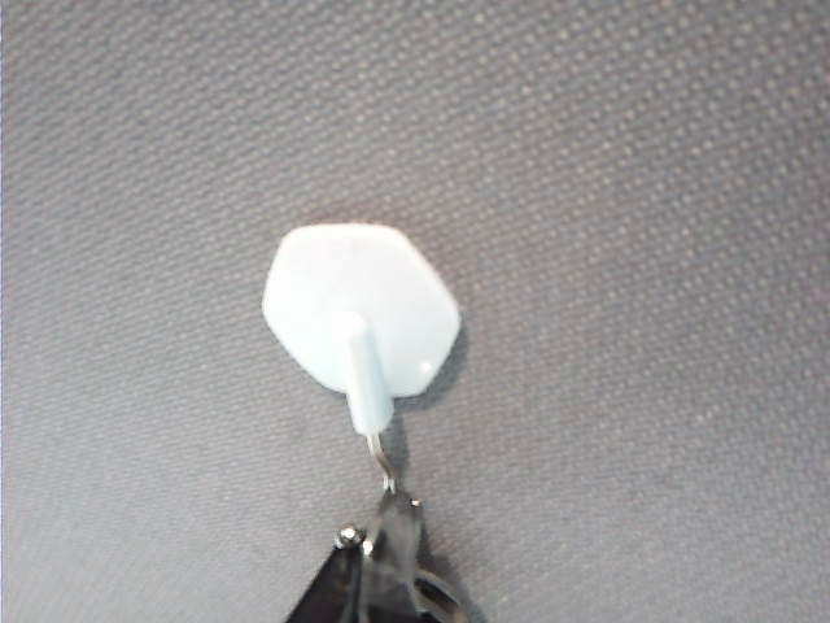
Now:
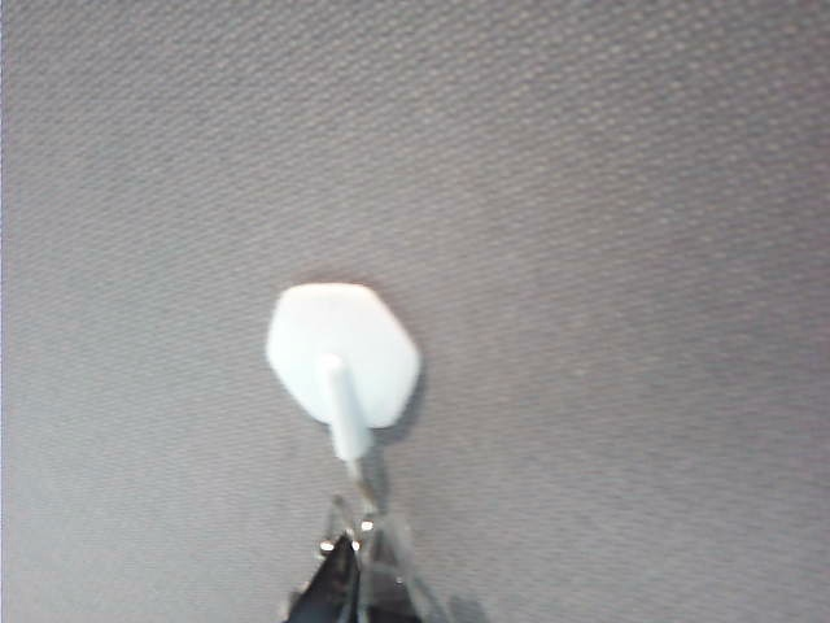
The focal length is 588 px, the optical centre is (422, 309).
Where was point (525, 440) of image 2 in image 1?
[591, 395]
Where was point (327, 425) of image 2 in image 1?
[343, 395]
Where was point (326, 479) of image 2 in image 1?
[342, 461]
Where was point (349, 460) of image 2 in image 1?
[370, 436]
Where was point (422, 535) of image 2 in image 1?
[460, 514]
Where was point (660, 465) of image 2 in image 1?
[758, 409]
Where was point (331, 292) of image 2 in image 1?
[345, 235]
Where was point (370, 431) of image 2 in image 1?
[396, 401]
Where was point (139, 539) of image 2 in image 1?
[115, 549]
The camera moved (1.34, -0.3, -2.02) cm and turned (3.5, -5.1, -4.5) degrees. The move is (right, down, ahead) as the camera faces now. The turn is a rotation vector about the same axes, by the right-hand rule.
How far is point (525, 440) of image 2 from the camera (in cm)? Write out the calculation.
In image 1: (591, 395)
Lens distortion: small
Corrected for the turn = (591, 395) rotated by (-3.5, 5.1, 4.5) degrees = (643, 451)
Parallax in x = 643 - 525 = 118 px
Pixels from centre = 643 - 422 = 221 px
Depth = (focal length * move right - pixels from centre * move ahead) / parallax = (588 * 1.34 - 221 * (-2.02)) / 118 = (787.92 - (-446.42)) / 118 = 1234.34 / 118 = 10.5 cm
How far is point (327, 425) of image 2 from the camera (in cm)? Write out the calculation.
In image 1: (343, 395)
Lens distortion: small
Corrected for the turn = (343, 395) rotated by (-3.5, 5.1, 4.5) degrees = (387, 427)
Parallax in x = 387 - 327 = 60 px
Pixels from centre = 387 - 422 = -35 px
Depth = (focal length * move right - pixels from centre * move ahead) / parallax = (588 * 1.34 - (-35) * (-2.02)) / 60 = (787.92 - 70.7) / 60 = 717.22 / 60 = 12.0 cm
